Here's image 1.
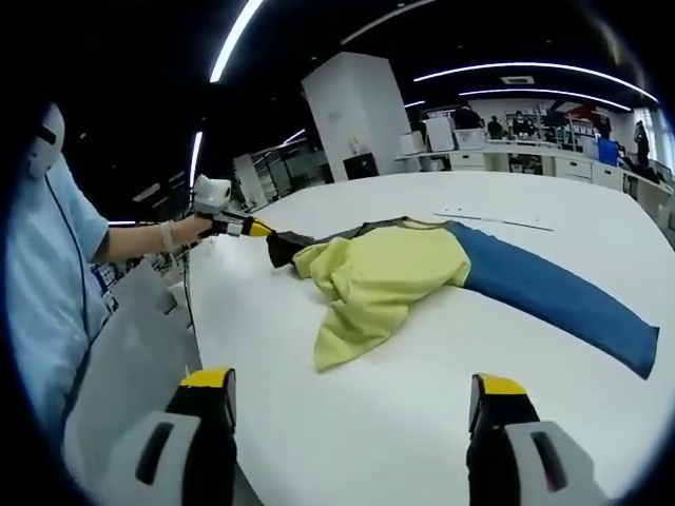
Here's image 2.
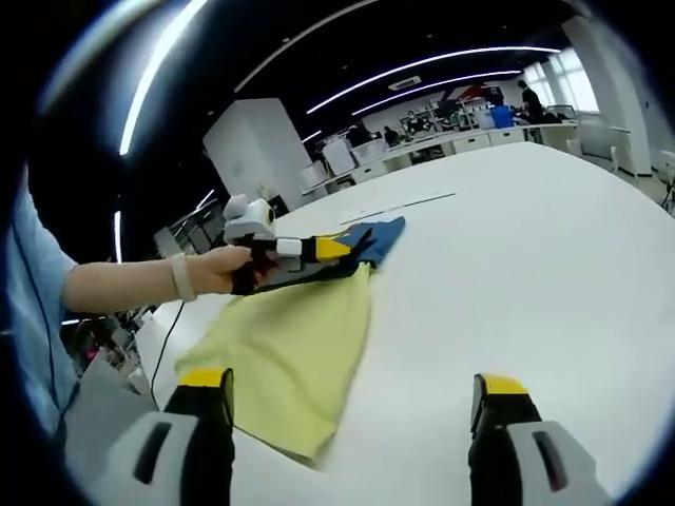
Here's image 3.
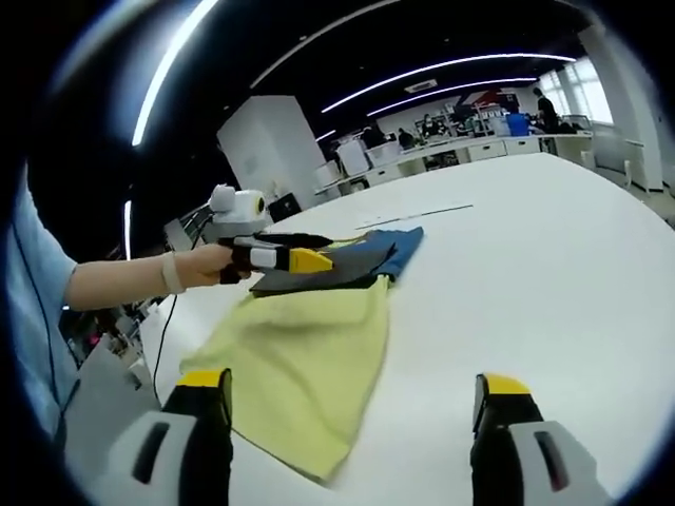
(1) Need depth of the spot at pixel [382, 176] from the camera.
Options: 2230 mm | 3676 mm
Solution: 2230 mm
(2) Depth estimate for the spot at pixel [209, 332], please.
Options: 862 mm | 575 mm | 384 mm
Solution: 384 mm
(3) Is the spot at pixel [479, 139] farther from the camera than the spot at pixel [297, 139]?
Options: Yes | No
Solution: No
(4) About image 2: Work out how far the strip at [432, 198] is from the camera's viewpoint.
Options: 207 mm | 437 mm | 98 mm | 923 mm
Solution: 437 mm
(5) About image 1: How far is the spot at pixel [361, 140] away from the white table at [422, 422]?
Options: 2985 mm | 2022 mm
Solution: 2985 mm
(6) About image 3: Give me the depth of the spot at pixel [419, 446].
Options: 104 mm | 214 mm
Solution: 104 mm
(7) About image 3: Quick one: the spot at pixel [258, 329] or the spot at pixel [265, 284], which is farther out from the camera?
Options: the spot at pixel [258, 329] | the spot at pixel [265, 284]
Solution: the spot at pixel [265, 284]
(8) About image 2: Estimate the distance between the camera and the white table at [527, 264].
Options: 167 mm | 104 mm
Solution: 167 mm
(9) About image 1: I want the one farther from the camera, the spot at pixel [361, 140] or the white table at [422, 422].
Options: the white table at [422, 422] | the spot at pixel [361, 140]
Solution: the spot at pixel [361, 140]
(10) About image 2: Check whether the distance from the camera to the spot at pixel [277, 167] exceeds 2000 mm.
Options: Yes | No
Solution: Yes
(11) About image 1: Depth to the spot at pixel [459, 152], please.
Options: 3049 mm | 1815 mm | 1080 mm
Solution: 1815 mm
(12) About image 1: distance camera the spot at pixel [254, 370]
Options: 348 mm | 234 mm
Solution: 234 mm
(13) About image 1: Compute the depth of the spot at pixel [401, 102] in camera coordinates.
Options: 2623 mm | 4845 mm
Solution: 2623 mm
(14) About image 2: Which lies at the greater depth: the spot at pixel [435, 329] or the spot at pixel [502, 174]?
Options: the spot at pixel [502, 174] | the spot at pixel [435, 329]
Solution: the spot at pixel [502, 174]
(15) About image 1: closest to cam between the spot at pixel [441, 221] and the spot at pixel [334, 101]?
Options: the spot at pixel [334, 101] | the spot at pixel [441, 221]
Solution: the spot at pixel [441, 221]
